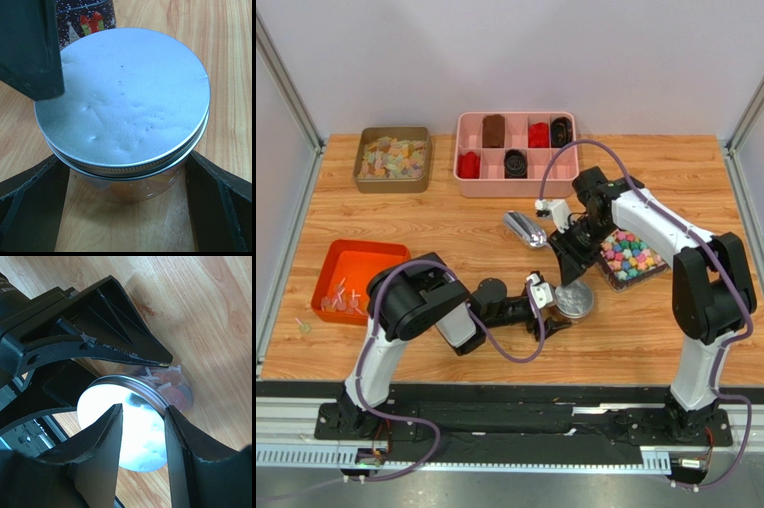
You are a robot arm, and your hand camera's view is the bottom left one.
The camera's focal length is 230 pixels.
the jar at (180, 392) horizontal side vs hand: Right.
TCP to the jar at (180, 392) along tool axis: 3.1 centimetres.
